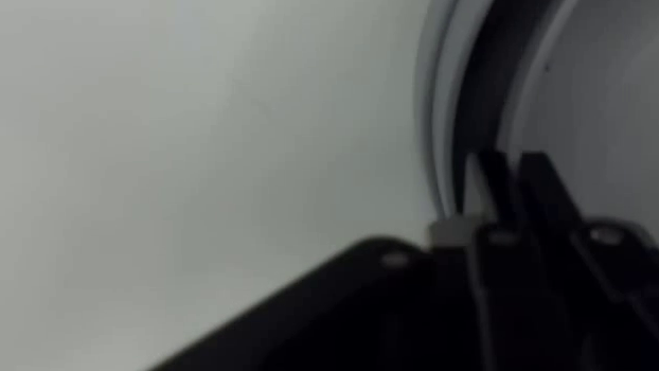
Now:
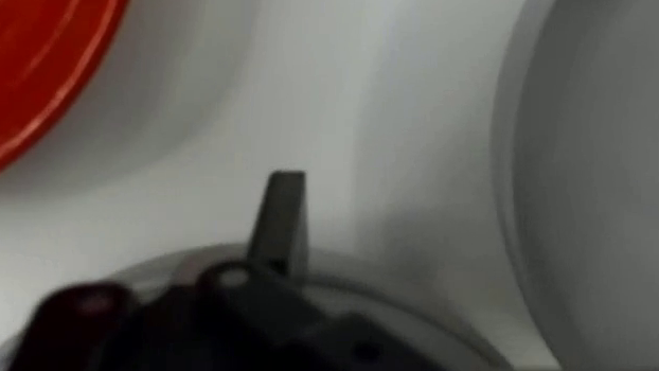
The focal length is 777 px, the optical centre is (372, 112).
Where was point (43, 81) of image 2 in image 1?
out of view
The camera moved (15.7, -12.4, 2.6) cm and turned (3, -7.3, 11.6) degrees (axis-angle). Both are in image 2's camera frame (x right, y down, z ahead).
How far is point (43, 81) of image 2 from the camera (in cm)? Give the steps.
In image 1: out of view, so can't triangulate
Estimated depth ≈ 18.3 cm
